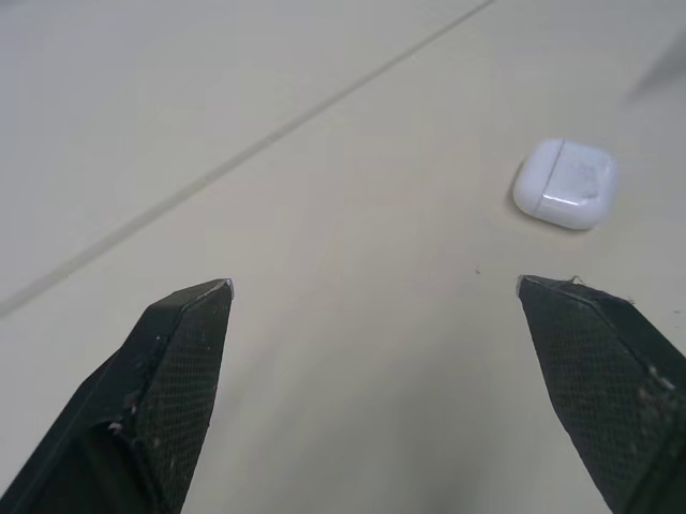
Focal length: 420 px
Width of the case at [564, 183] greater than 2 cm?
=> yep
